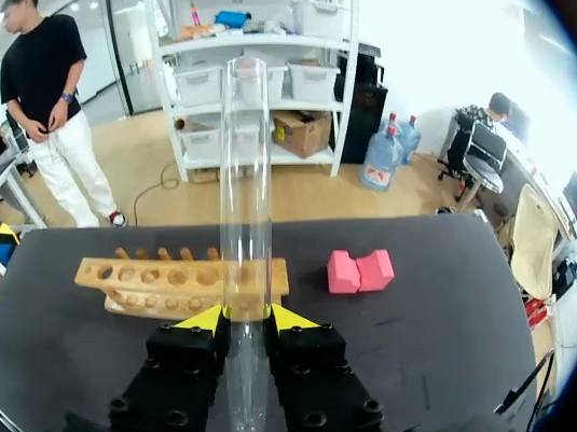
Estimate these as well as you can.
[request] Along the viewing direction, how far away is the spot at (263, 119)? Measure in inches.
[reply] 3.8 in
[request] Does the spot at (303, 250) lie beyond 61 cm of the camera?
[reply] nope
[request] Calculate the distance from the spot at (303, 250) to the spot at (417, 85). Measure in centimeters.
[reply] 218.3 cm
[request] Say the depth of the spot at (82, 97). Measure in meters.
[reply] 2.321 m
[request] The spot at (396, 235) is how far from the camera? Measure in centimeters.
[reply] 37.2 cm
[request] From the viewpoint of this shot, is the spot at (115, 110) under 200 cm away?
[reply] nope
